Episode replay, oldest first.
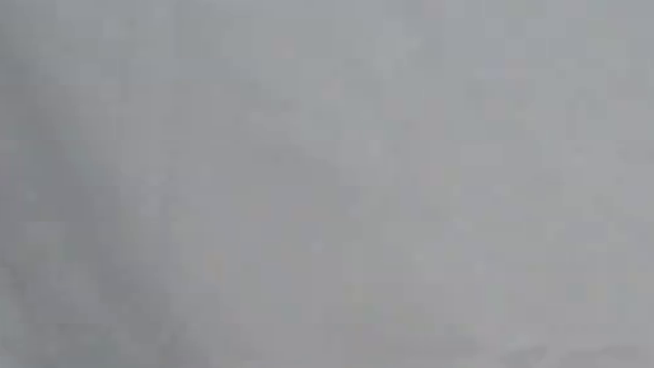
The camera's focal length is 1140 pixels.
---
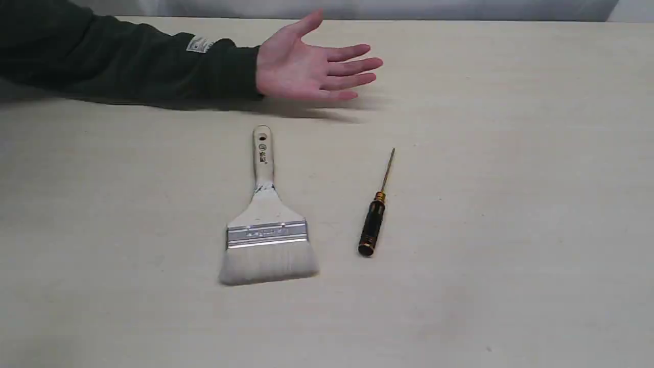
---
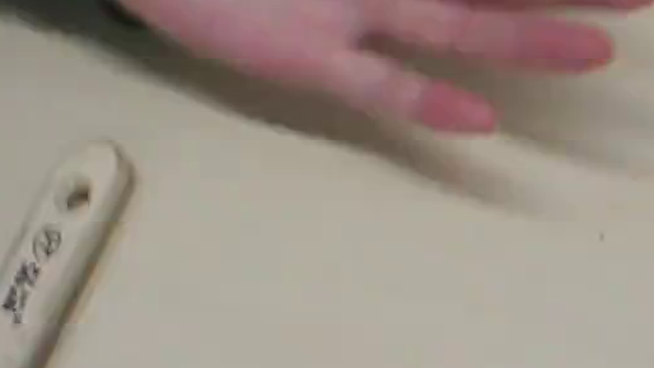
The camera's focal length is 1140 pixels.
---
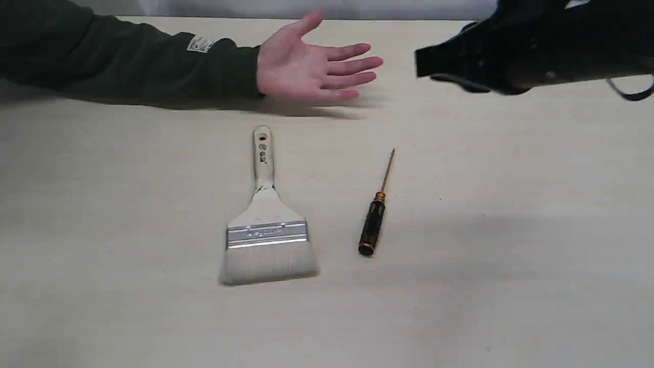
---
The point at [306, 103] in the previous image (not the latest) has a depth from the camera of 15.5 inches.
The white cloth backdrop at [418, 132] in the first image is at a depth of 25.8 inches.
